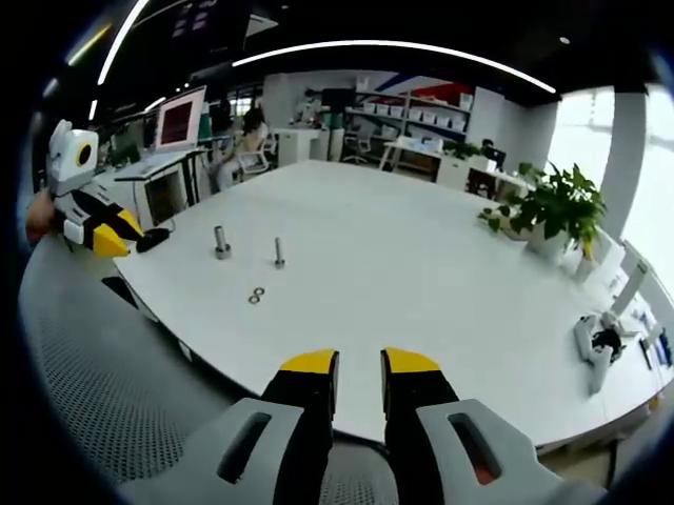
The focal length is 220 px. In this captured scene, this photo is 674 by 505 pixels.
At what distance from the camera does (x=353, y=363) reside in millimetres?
263

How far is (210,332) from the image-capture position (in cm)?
26.1

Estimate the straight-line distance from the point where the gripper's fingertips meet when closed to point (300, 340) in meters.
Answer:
0.19

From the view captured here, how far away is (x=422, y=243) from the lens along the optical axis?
0.54 meters

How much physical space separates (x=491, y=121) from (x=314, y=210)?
514.1 centimetres

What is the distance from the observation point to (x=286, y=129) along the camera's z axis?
11.027 feet

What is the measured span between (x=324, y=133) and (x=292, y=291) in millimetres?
4168

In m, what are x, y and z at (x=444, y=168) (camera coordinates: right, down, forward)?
(1.195, -1.082, 2.593)

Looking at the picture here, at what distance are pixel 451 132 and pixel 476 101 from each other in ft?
3.38

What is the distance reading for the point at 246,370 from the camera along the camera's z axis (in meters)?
0.23

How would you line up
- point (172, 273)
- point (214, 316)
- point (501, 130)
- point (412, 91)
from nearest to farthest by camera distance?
point (214, 316) < point (172, 273) < point (501, 130) < point (412, 91)

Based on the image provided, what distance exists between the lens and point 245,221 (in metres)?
0.55

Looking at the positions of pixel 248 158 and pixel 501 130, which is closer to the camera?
pixel 248 158

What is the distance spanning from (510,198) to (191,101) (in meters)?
1.22

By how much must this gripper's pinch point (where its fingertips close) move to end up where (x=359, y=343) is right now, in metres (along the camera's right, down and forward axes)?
(-0.002, 0.072, 0.164)

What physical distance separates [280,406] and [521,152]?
18.658 feet

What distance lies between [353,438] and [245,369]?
0.15 metres

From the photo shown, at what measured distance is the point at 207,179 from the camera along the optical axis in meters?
2.04

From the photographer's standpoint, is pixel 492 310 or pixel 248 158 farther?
pixel 248 158

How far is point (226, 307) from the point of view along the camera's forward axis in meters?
0.31

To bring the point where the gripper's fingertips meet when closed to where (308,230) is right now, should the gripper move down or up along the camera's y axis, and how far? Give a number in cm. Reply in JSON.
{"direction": "up", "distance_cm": 10.6}

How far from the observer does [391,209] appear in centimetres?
70.3

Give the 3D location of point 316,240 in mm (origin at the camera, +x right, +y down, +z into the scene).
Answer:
(-83, -26, 503)

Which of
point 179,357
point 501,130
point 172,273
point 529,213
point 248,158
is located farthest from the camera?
point 501,130

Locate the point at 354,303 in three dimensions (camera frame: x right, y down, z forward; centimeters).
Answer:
(0.2, 8.4, 35.5)

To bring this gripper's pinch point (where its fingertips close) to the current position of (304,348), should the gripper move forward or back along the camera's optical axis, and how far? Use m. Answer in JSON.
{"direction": "forward", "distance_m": 0.146}
